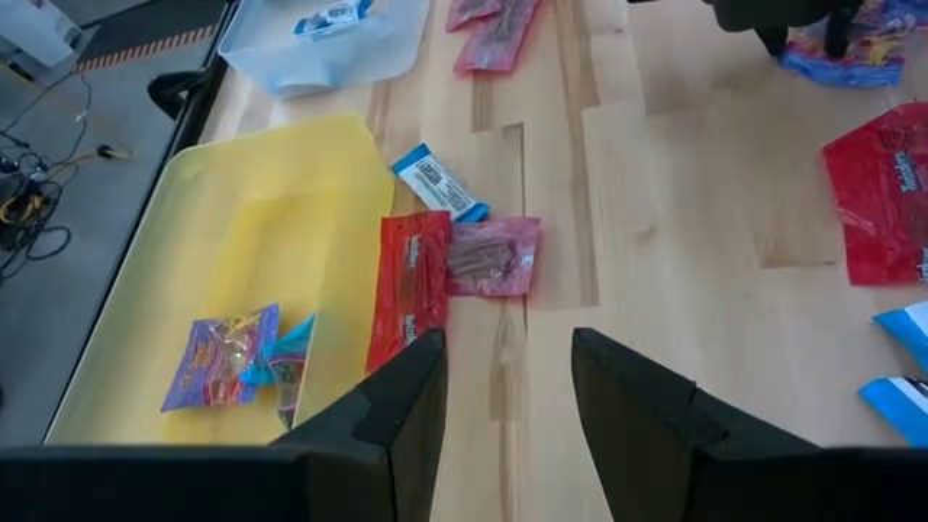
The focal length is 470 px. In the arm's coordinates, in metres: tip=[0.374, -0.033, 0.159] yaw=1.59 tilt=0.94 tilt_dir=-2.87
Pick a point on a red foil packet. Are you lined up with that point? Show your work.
Red foil packet: pixel (411, 311)
Going straight down, the gripper lands at: (589, 457)
Gap right in the image: about -0.100 m
Gap up in the image: about 0.092 m
Image right, in the arm's axes = (cos(yaw), sin(yaw)) = (cos(1.59), sin(1.59)) = (-0.019, 1.000)
Image up, in the arm's axes = (-sin(yaw), cos(yaw)) = (-1.000, -0.019)
Move = gap right * image right + gap up * image up = -0.100 * (-0.019, 1.000) + 0.092 * (-1.000, -0.019) = (-0.090, -0.102) m
Goal = tip + move = (0.374, -0.033) + (-0.090, -0.102) = (0.284, -0.135) m
Distance to move = sqrt((-0.090)^2 + (-0.102)^2) = 0.136 m
Lined up (within 0.02 m)? 0.136 >= 0.02, so no
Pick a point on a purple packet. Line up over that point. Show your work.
Purple packet: pixel (226, 341)
Going straight down, the gripper lands at: (589, 457)
Gap right in the image: about -0.244 m
Gap up in the image: about 0.088 m
Image right, in the arm's axes = (cos(yaw), sin(yaw)) = (cos(1.59), sin(1.59)) = (-0.019, 1.000)
Image up, in the arm's axes = (-sin(yaw), cos(yaw)) = (-1.000, -0.019)
Move = gap right * image right + gap up * image up = -0.244 * (-0.019, 1.000) + 0.088 * (-1.000, -0.019) = (-0.083, -0.246) m
Goal = tip + move = (0.374, -0.033) + (-0.083, -0.246) = (0.291, -0.279) m
Distance to move = sqrt((-0.083)^2 + (-0.246)^2) = 0.260 m
Lined up before the move (within 0.02 m)? 0.260 >= 0.02, so no
